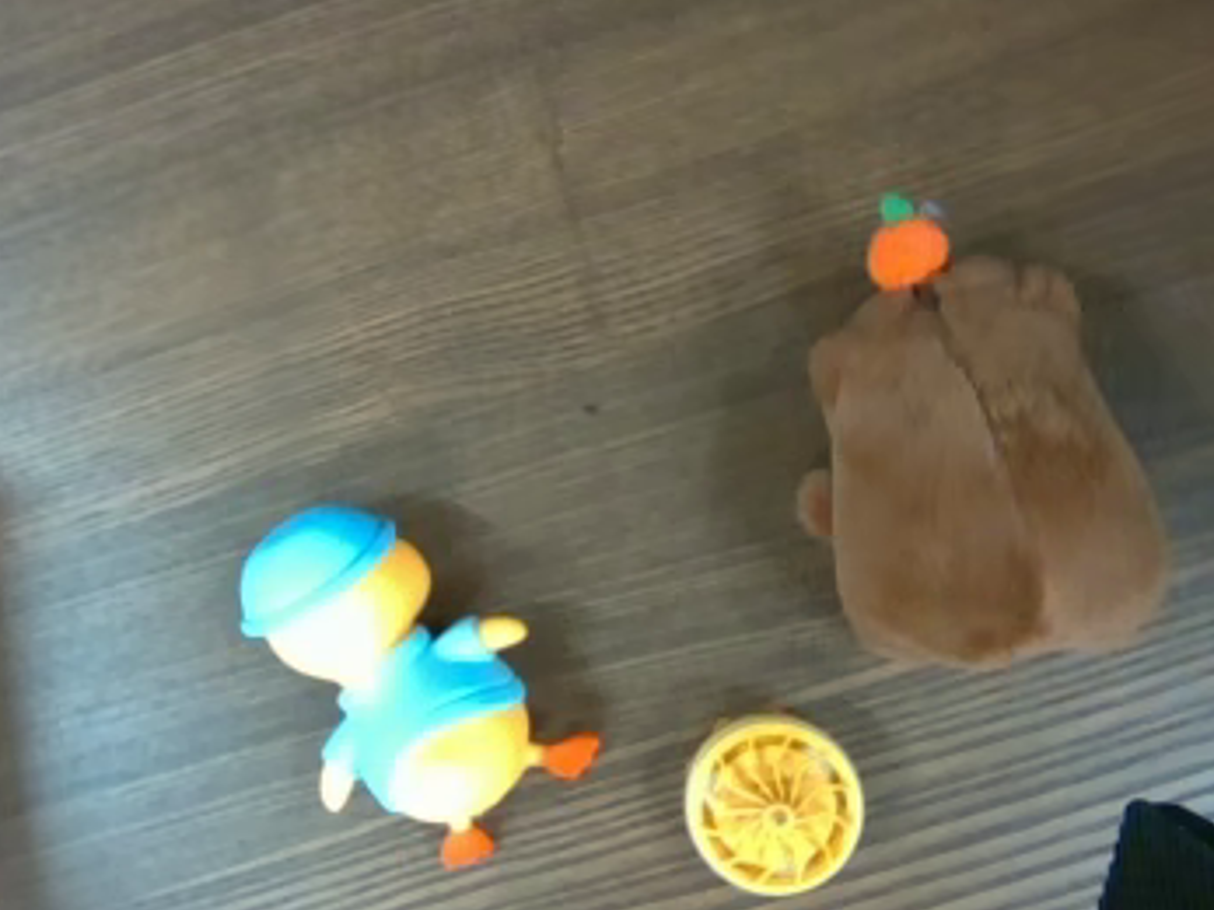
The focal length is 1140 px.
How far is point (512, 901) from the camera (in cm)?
35.8
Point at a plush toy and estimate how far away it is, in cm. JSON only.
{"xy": [977, 502], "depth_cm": 27.3}
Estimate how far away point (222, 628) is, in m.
0.37
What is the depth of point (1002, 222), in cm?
36.1
